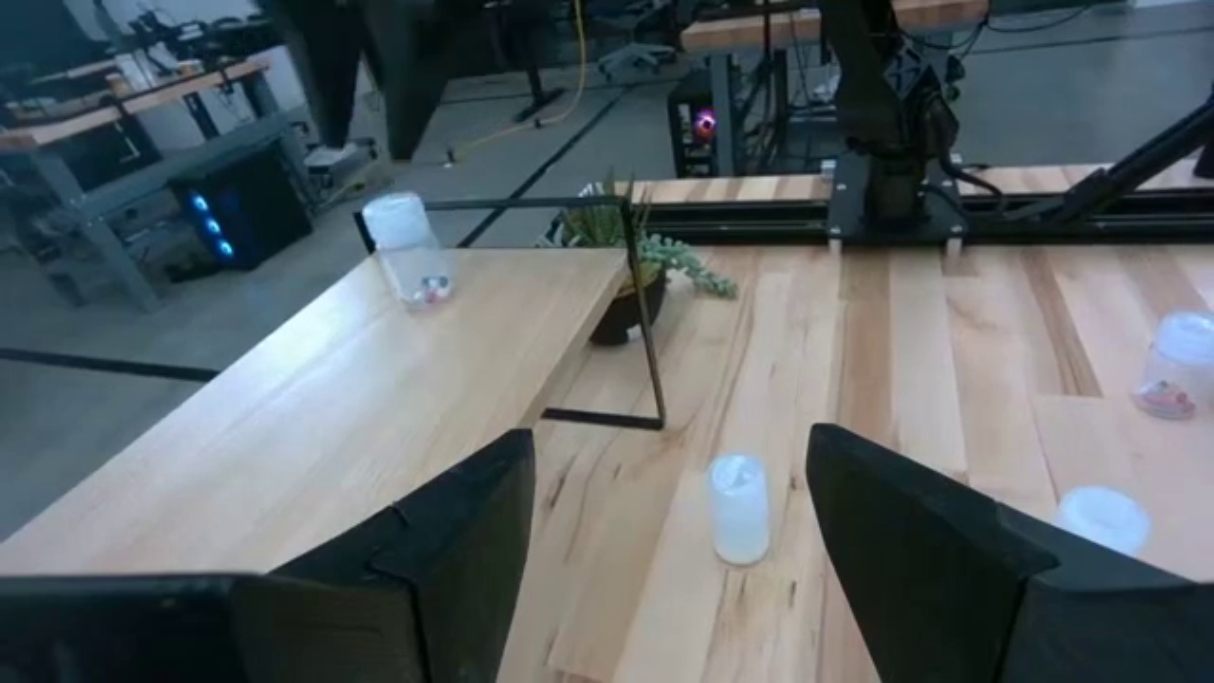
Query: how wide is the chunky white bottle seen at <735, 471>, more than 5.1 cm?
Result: no
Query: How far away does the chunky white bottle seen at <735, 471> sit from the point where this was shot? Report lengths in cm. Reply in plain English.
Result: Roughly 33.6 cm from the viewpoint.
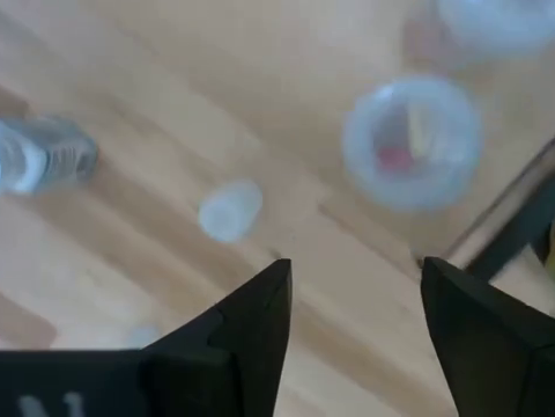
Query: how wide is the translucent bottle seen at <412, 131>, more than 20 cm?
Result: no
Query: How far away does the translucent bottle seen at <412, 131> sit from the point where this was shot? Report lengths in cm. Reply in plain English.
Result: Roughly 29.0 cm from the viewpoint.
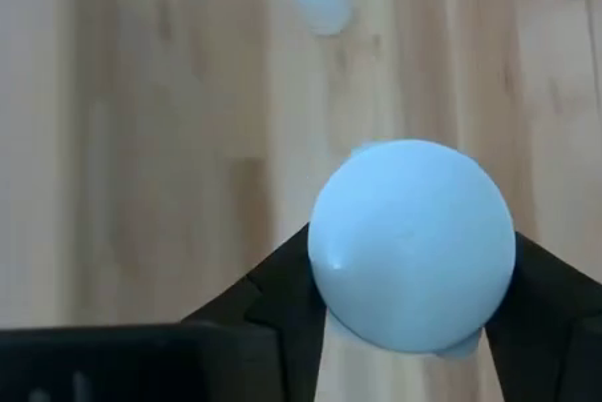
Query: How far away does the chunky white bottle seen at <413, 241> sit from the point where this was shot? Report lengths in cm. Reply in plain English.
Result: Roughly 8.0 cm from the viewpoint.
